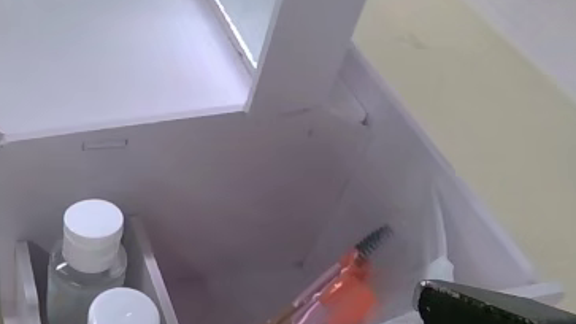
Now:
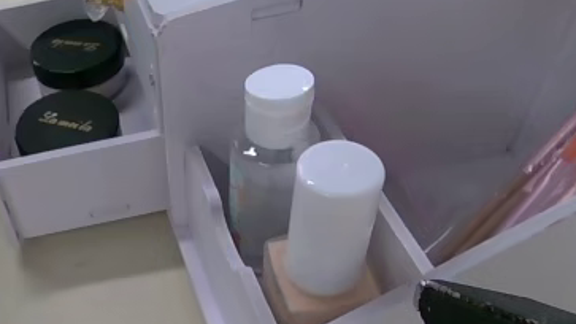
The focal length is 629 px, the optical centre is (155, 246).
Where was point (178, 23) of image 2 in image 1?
[15, 145]
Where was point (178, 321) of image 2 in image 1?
out of view
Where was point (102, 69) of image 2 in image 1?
out of view
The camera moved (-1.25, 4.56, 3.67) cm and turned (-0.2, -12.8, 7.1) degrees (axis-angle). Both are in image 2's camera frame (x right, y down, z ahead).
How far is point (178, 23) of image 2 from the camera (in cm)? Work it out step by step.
Match in image 1: (15, 145)
Lens distortion: small
With the camera's turn undone = (15, 145) rotated by (0.2, 12.8, -7.1) degrees = (146, 154)
Shift in y = 154 - 23 = 131 px
Pixels from centre = 154 - 246 = -92 px
Depth = (focal length * move down - pixels from centre * move ahead) / shift = (629 * 4.56 - (-92) * 3.67) / 131 = (2868.24 - (-337.64)) / 131 = 3205.88 / 131 = 24.5 cm
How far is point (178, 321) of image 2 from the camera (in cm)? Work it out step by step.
Match in image 1: out of view, so can't triangulate
Estimated depth ~ 29.4 cm
